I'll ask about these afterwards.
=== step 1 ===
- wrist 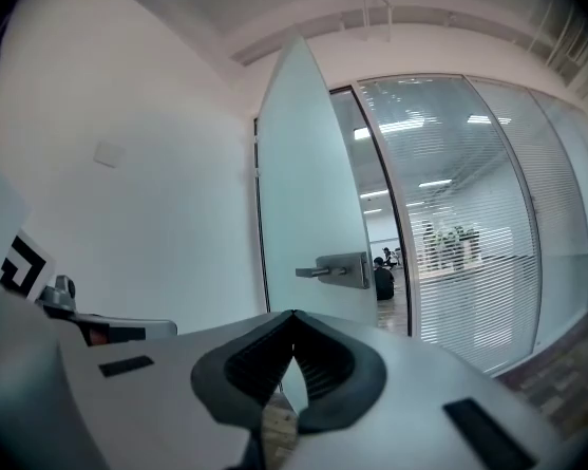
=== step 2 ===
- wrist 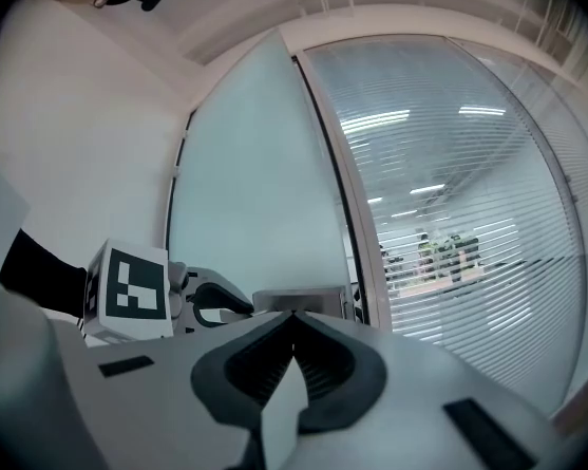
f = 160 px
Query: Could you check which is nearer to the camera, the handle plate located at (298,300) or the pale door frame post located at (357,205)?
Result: handle plate
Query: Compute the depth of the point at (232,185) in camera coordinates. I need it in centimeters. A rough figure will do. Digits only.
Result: 61
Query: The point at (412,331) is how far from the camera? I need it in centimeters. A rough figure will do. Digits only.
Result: 33
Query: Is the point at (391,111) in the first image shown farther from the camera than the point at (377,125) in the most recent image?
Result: Yes
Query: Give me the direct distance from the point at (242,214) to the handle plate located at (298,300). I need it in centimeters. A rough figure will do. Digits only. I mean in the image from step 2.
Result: 43
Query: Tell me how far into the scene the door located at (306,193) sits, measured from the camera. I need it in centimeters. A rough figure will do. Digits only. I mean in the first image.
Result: 50
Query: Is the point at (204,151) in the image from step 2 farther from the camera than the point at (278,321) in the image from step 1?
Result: Yes
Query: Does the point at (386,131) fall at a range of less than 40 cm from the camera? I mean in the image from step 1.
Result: No
